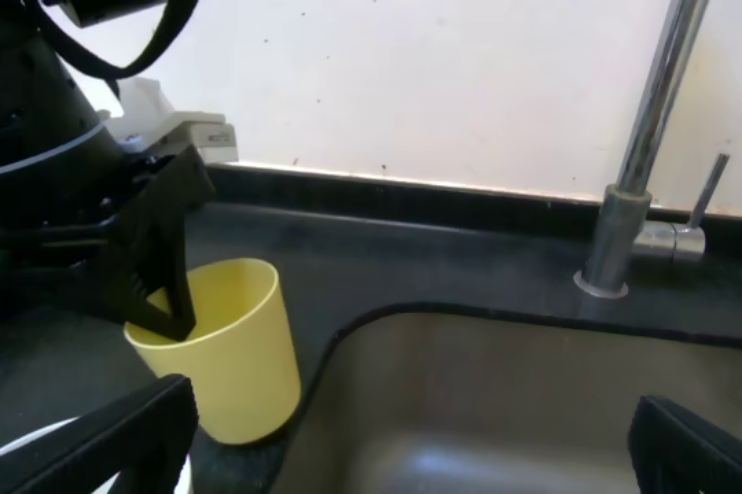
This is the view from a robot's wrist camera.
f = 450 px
Input: Suppose a check flags an error unless the faucet sits left of the gripper from the camera's view. Would the check pass?
Options: yes | no
Output: no
Input: Which way should a wrist camera swing, left or right, to re-center its view from the yellow cup to the faucet?
Options: left | right
Output: right
Input: Suppose the left side of the image were blacked out. Would the yellow cup be hidden?
Options: yes | no
Output: yes
Input: Trimming the picture strip by strip from its bottom, does the faucet survive longer than the yellow cup?
Options: yes | no
Output: yes
